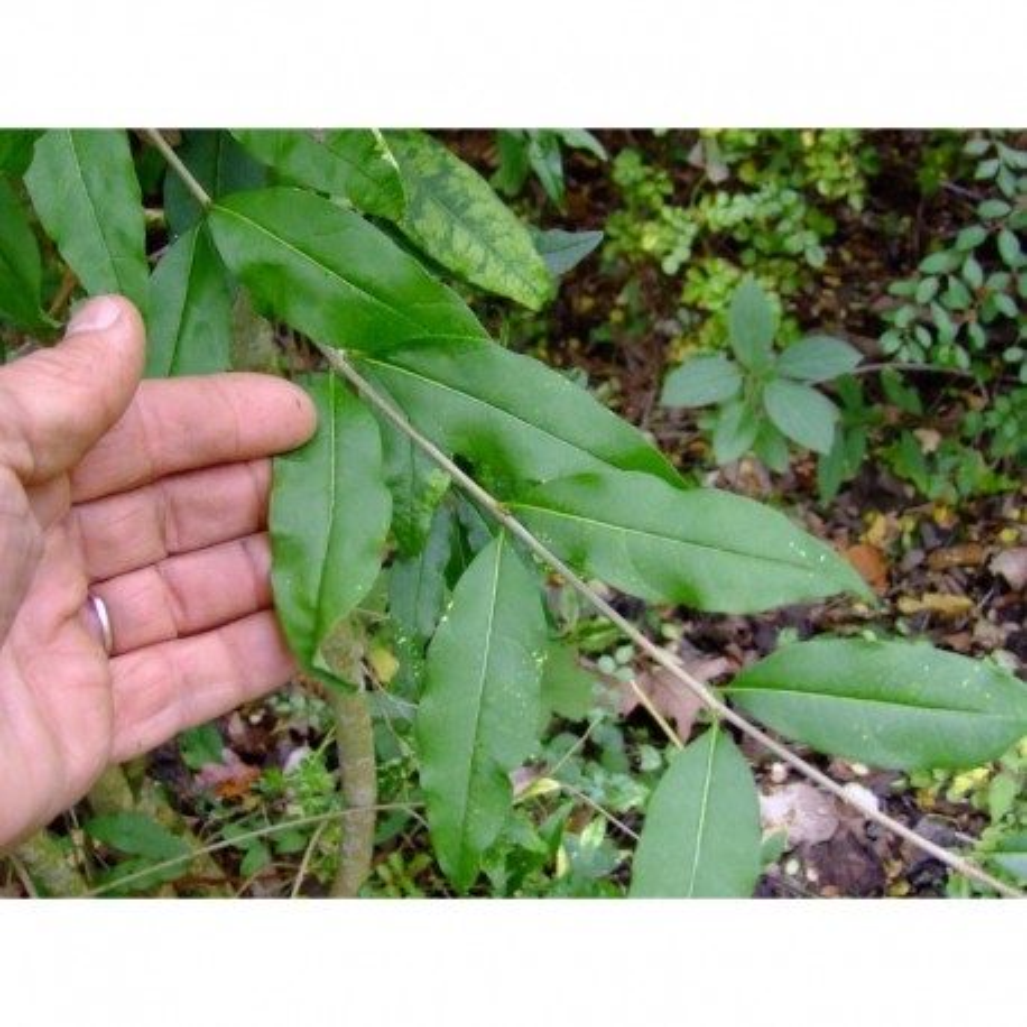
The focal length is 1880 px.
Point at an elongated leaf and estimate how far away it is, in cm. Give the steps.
Pixel: (480, 705)
Edge pixels: (454, 880), (503, 534)
Size in pixels = √((503 − 454)² + (880 − 534)²) = 349 px
True size ≈ 10.1 cm
Distance = focal length × true size / size in pixels = 1880 × 10.1 / 349 = 54.4 cm
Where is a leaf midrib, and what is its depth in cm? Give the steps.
Pixel: (480, 698)
Edge pixels: (458, 862), (501, 532)
Size in pixels = √((501 − 458)² + (862 − 532)²) = 333 px
True size ≈ 9.6 cm
Distance = focal length × true size / size in pixels = 1880 × 9.6 / 333 = 54.2 cm
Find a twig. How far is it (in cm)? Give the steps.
Pixel: (241, 839)
Edge pixels: (86, 893), (411, 803)
Size in pixels = √((411 − 86)² + (893 − 803)²) = 337 px
True size ≈ 14.7 cm
Distance = focal length × true size / size in pixels = 1880 × 14.7 / 337 = 82.0 cm
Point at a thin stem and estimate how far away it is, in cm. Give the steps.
Pixel: (646, 646)
Edge pixels: (317, 344), (1023, 895)
Size in pixels = √((1023 − 317)² + (895 − 344)²) = 896 px
True size ≈ 27.0 cm
Distance = focal length × true size / size in pixels = 1880 × 27.0 / 896 = 56.7 cm
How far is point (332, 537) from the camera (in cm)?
55.4
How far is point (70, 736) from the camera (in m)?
0.64
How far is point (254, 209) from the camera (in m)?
0.57
